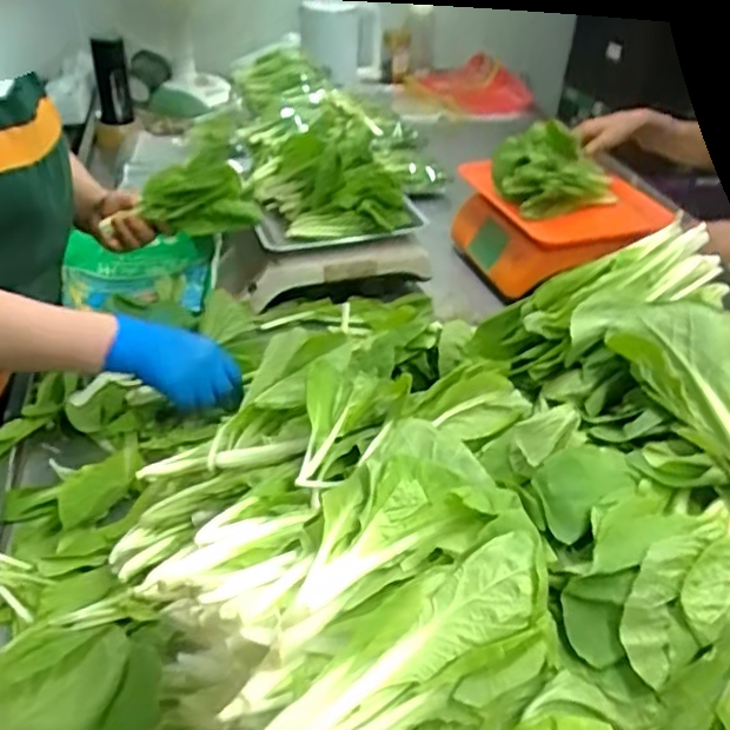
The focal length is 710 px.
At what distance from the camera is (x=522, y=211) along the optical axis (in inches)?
41.57

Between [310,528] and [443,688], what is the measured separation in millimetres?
129

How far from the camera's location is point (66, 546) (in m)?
0.64

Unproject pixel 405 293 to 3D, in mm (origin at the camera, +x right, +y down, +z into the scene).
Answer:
(61, -107, 1068)

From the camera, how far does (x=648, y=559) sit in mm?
370

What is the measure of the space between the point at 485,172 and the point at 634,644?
924 mm

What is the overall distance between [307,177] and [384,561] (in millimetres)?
804

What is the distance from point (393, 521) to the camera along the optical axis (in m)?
0.40

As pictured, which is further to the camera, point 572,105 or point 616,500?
point 572,105

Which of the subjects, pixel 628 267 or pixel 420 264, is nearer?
pixel 628 267

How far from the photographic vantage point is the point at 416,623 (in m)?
0.34

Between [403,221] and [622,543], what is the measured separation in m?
0.74

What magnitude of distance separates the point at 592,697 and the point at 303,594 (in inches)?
6.06

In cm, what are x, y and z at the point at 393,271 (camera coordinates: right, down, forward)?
(4.2, -13.8, 104.6)

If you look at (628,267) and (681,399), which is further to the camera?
(628,267)

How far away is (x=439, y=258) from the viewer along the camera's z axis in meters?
1.06

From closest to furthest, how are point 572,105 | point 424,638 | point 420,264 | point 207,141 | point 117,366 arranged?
point 424,638 < point 117,366 < point 420,264 < point 207,141 < point 572,105

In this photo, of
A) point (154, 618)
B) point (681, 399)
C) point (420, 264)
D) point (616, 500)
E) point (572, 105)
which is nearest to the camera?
point (616, 500)

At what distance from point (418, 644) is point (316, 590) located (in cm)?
5.9

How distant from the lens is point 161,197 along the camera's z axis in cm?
84.7

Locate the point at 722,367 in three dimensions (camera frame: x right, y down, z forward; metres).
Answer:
(0.218, 0.002, 0.433)

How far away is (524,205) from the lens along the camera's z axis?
1056 millimetres

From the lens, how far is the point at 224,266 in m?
1.06
